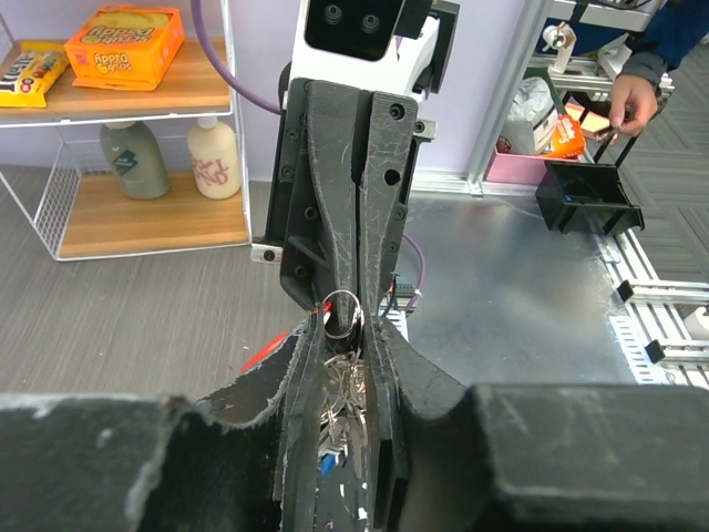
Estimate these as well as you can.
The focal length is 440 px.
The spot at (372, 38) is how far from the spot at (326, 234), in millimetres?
104 mm

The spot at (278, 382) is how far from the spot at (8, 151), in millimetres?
959 mm

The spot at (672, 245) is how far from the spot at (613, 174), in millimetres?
1491 mm

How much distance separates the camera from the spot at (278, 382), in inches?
3.3 in

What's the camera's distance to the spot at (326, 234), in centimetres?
17.9 cm

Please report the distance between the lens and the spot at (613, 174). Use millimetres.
828 mm

